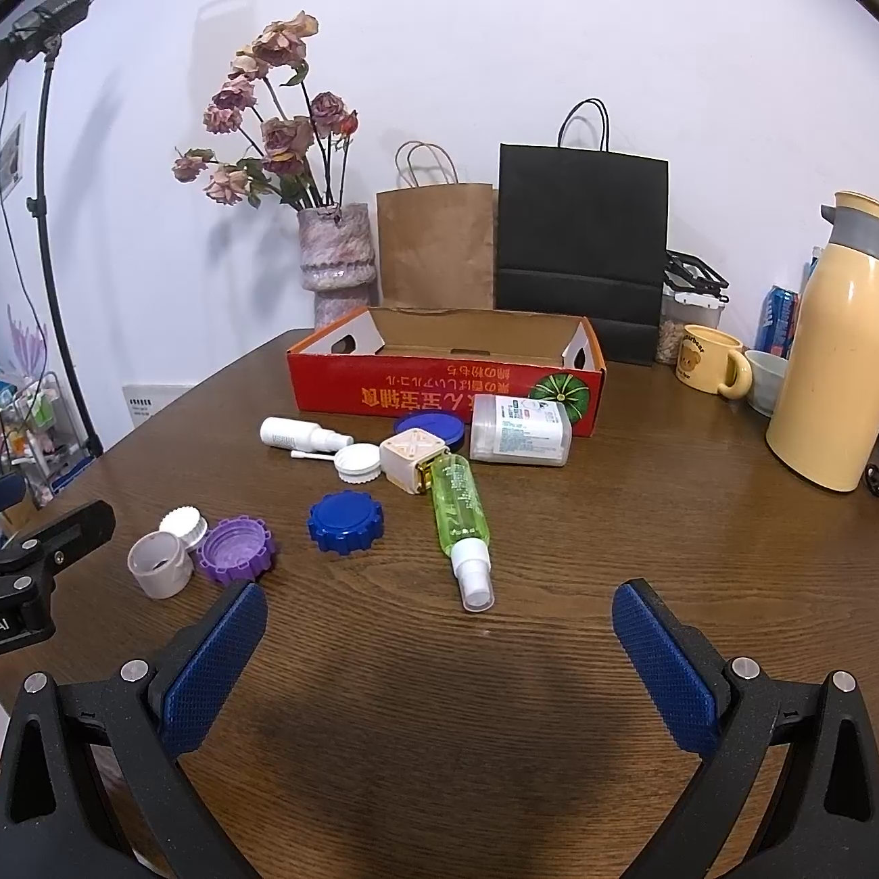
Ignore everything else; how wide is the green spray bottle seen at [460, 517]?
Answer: 0.032 metres
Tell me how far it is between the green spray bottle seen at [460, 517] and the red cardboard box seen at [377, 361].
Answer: 0.203 metres
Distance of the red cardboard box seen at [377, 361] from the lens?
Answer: 0.394 metres
